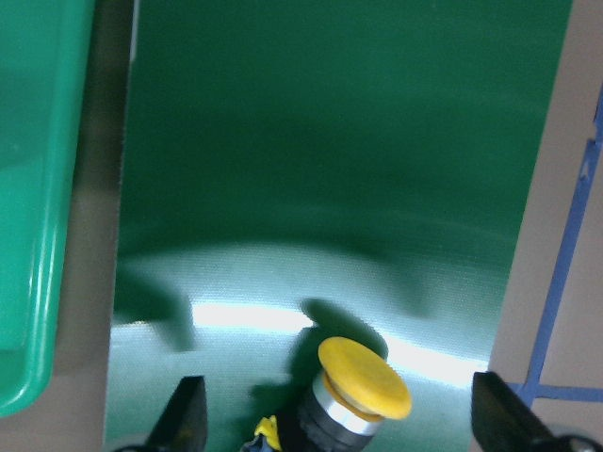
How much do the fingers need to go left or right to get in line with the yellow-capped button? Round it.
I'd say 0.01m to the right.
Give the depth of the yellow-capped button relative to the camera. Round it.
Maybe 0.16m.
